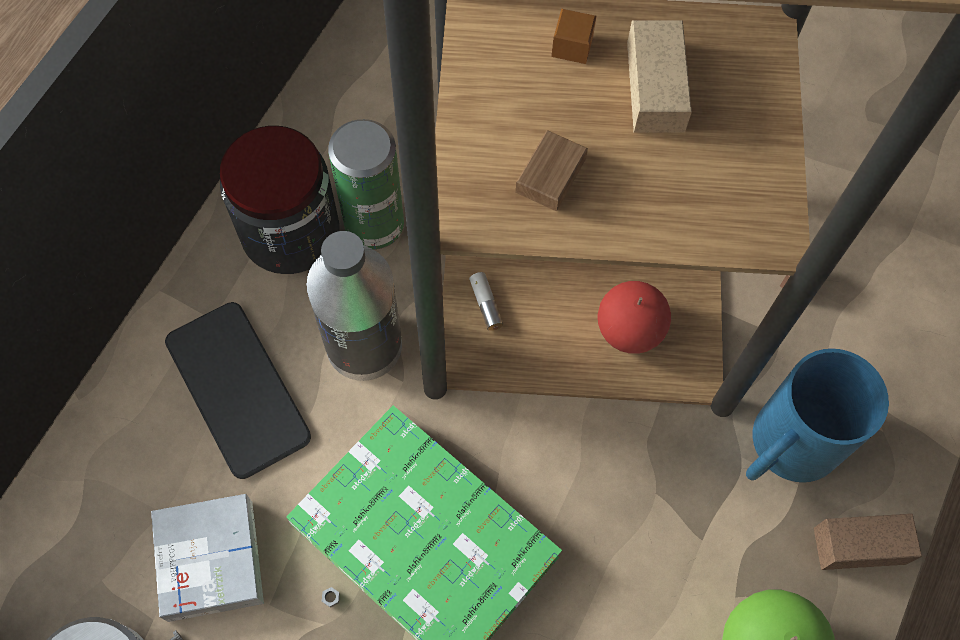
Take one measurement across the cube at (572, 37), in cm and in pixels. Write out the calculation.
Real span ≈ 3.1 cm
Opposite edges: (568, 60), (578, 12)
Span in pixels = √((578 - 568)² + (60 - 12)²) = 49 px
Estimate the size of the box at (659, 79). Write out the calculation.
Real span ≈ 7.4 cm
Opposite edges: (655, 21), (663, 131)
Span in pixels = √((663 - 655)² + (131 - 21)²) = 110 px
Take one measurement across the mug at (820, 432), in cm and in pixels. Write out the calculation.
Real span ≈ 7.2 cm
Opposite edges: (777, 389), (846, 458)
Span in pixels = √((846 - 777)² + (458 - 389)²) = 98 px
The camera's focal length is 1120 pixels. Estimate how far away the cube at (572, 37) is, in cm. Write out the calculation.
Depth = focal length × real span / span in pixels = 1120 × 3.1 / 49 = 70.9 cm
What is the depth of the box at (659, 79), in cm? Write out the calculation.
Depth = focal length × real span / span in pixels = 1120 × 7.4 / 110 = 75.3 cm
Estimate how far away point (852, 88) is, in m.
1.06
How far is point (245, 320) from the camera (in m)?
0.95
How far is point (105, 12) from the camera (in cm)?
87.1
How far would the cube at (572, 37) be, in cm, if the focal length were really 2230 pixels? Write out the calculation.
Depth = focal length × real span / span in pixels = 2230 × 3.1 / 49 = 141.1 cm
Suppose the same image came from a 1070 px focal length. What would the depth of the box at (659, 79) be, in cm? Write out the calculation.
Depth = focal length × real span / span in pixels = 1070 × 7.4 / 110 = 72.0 cm
